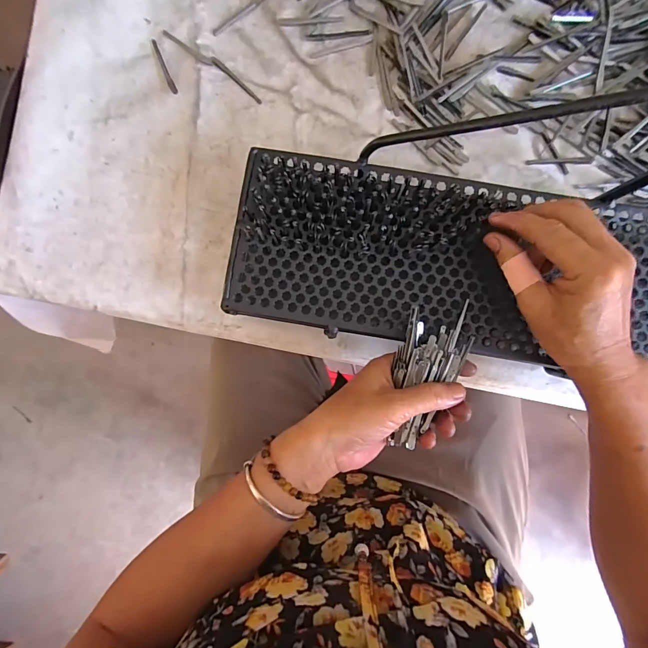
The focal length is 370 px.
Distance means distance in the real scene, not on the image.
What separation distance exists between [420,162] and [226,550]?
15.12 inches

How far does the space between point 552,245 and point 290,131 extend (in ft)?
0.911

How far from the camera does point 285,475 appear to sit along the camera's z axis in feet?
0.893

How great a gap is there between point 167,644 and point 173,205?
0.365m

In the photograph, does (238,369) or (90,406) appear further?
(90,406)

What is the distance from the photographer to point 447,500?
0.392 m

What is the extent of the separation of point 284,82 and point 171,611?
474 mm

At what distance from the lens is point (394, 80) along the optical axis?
1.260ft

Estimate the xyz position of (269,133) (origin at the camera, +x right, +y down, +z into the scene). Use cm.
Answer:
(-5.6, -19.8, 38.8)

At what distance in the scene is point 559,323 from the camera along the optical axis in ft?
0.830

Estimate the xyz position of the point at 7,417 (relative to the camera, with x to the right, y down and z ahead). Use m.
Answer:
(-0.865, 0.256, 1.019)

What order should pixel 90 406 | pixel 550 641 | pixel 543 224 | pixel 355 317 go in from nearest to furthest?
pixel 543 224 → pixel 355 317 → pixel 550 641 → pixel 90 406

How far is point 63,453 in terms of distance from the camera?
101.0cm

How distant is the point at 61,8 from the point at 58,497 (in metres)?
1.098

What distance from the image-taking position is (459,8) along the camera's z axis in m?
0.385

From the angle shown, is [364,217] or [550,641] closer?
[364,217]

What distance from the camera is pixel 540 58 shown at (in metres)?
0.380

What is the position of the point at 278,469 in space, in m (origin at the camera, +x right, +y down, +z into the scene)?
(-0.033, 0.106, 0.272)

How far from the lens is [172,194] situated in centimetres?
38.3

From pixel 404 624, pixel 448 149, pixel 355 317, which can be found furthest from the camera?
pixel 448 149

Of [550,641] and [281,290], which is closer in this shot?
[281,290]

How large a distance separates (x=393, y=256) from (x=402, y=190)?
5.6 centimetres

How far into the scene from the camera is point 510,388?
374mm
